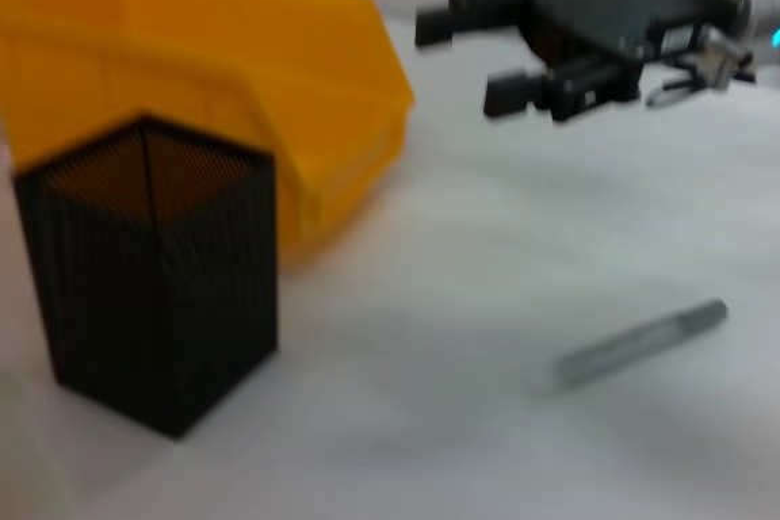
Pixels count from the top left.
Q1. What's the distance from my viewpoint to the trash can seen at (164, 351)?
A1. 12.6 inches.

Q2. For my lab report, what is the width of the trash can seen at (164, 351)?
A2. 3.8 inches.

